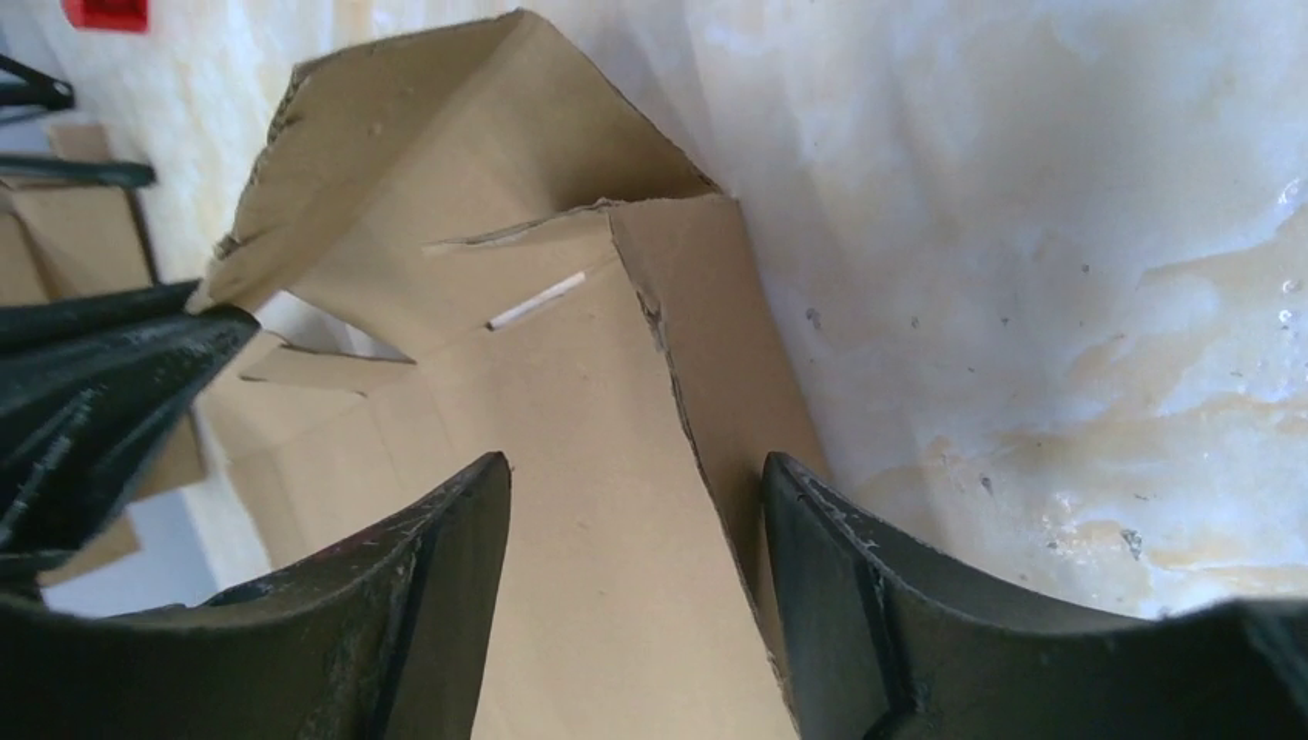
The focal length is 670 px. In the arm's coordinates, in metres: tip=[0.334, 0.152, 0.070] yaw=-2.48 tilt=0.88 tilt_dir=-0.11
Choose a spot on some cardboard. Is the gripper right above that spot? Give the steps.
Cardboard: at (478, 211)
Going straight down, the gripper lands at: (765, 403)
Offset right in the picture: about -0.073 m
Offset up in the picture: about 0.052 m
Picture right, in the arm's axes = (cos(yaw), sin(yaw)) = (cos(-2.48), sin(-2.48)) = (-0.789, -0.614)
Picture up, in the arm's axes = (-sin(yaw), cos(yaw)) = (0.614, -0.789)
Move = offset right * picture right + offset up * picture up = -0.073 * (-0.789, -0.614) + 0.052 * (0.614, -0.789) = (0.090, 0.004) m
New position = tip + move = (0.334, 0.152) + (0.090, 0.004) = (0.424, 0.156) m
Length of the move = sqrt(0.090^2 + 0.004^2) = 0.090 m
Lined up (within 0.02 m)? 0.090 >= 0.02, so no
